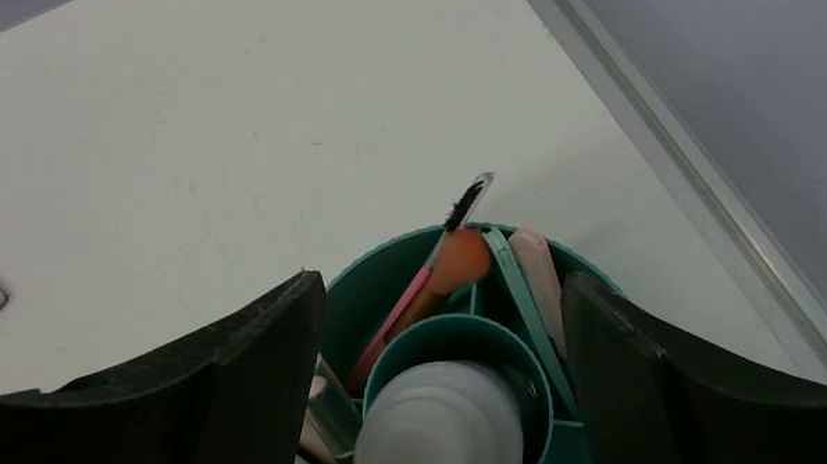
Q1. Tell me the move, in the camera's own directions (left/right, up/down, forward/back), that brings the round teal tub seen at (344, 300) to where the teal stick seen at (519, 285) is.
A1. right 7.2cm, then up 0.8cm, then back 1.4cm

Q2. Is the metal rail seen at (653, 125) right of the claw? Write 1 for yes and 0 for no.
A2. 1

Q3. Along the camera's axes, how far is it from the orange-brown stick seen at (462, 263) to the teal stick seen at (519, 285) in each of left/right, up/down and forward/back?
A3. right 2.3cm, then down 0.9cm, then forward 0.4cm

Q4. Vertically in the image, from the metal rail seen at (653, 125) to the round teal tub seen at (344, 300): up or down?
A4. down

Q5. The metal rail seen at (653, 125) is fixed in place. Closer to the camera or farther from it: which way does the orange-brown stick seen at (462, 263) have to go to reach it?
A5. farther

